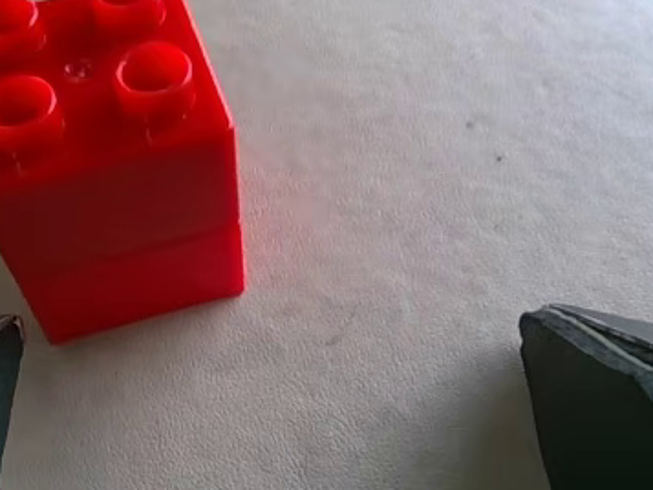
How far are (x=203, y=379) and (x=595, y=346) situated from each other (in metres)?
0.05

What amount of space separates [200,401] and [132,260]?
0.070ft

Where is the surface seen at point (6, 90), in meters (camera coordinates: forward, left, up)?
(0.078, 0.036, 0.018)

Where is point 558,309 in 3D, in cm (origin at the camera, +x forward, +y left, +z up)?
(10.2, -3.1, -0.9)

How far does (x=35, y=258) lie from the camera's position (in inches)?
3.34

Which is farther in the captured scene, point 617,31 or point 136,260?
point 617,31

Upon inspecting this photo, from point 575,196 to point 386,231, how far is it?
30 millimetres

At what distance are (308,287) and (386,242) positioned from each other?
0.01m

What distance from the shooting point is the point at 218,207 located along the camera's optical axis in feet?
0.30

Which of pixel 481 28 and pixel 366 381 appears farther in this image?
pixel 481 28

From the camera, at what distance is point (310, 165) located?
0.392 ft

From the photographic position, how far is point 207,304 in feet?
0.35

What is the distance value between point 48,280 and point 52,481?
2.6 cm

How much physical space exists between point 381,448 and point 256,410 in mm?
17

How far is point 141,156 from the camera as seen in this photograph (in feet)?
0.26

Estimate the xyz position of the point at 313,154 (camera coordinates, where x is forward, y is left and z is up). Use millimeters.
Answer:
(121, 2, 15)

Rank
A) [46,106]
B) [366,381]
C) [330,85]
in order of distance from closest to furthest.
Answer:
1. [46,106]
2. [366,381]
3. [330,85]

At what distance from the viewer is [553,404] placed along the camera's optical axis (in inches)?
3.70

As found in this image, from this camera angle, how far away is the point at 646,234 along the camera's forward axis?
0.12 m

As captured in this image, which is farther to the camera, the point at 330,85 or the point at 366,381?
the point at 330,85

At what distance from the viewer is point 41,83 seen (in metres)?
0.08

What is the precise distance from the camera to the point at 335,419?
96mm

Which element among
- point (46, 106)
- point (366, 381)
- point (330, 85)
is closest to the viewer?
point (46, 106)
